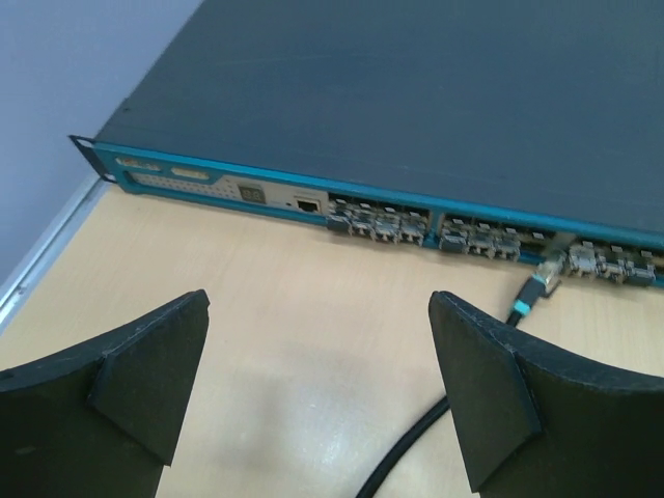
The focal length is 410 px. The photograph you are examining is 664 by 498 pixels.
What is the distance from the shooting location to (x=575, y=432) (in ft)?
0.202

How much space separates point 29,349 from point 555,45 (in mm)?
379

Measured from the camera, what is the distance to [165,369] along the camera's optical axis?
113 millimetres

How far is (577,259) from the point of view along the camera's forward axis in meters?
0.212

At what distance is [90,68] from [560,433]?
0.384 metres

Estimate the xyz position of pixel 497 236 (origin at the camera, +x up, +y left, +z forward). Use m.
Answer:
(0.010, -0.088, 0.220)

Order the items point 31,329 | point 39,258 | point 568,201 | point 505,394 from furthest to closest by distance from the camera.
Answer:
point 39,258, point 31,329, point 568,201, point 505,394

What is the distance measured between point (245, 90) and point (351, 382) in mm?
193

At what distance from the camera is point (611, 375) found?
0.070 metres

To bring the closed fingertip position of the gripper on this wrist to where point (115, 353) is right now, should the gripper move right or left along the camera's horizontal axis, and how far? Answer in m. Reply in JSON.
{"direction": "left", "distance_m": 0.043}

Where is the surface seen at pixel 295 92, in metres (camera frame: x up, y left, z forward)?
(0.104, 0.026, 0.260)

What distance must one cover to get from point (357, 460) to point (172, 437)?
99 mm

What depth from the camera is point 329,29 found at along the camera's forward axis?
29.6 cm

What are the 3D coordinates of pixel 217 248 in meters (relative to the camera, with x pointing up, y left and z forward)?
(0.004, 0.073, 0.252)

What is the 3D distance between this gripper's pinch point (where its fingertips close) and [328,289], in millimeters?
84

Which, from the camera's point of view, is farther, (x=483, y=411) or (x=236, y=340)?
(x=236, y=340)

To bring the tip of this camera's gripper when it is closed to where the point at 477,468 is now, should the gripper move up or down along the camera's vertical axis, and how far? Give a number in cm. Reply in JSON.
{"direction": "down", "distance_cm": 3.9}

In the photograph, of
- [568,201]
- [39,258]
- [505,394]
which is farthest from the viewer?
[39,258]

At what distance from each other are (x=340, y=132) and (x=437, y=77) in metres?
0.079

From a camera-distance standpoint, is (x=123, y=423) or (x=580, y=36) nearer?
(x=123, y=423)

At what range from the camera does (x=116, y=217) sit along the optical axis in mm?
269

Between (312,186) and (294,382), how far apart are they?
105mm

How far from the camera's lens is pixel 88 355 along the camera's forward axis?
0.288 ft

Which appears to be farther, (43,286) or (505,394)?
(43,286)

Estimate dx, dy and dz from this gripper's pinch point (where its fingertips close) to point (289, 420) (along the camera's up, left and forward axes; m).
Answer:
(-0.065, 0.016, 0.048)

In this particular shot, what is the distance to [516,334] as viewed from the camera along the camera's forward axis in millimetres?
98

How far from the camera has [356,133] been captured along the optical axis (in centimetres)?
23.9
